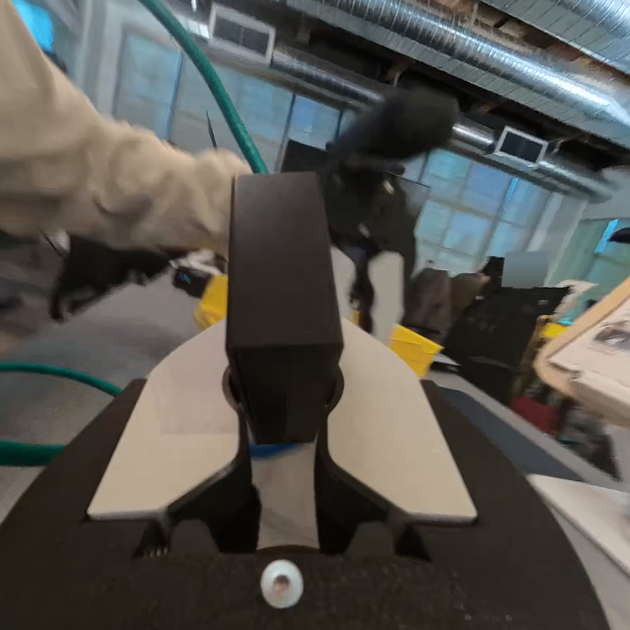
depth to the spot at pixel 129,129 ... 32 centimetres
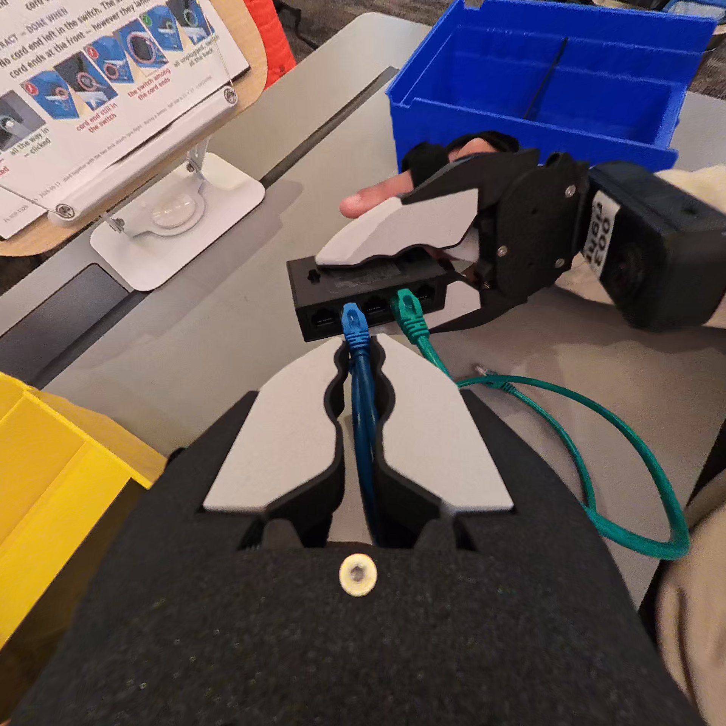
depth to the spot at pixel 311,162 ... 45 centimetres
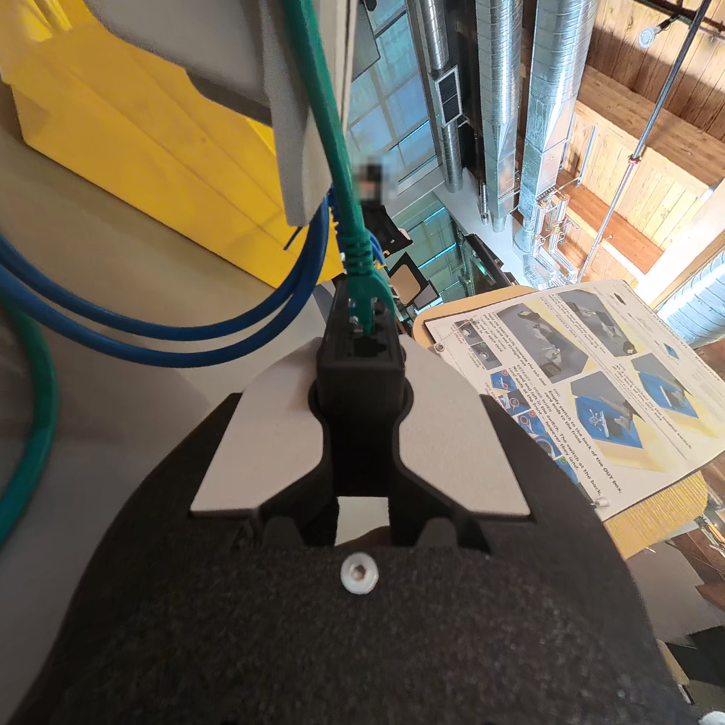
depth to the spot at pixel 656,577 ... 490 centimetres
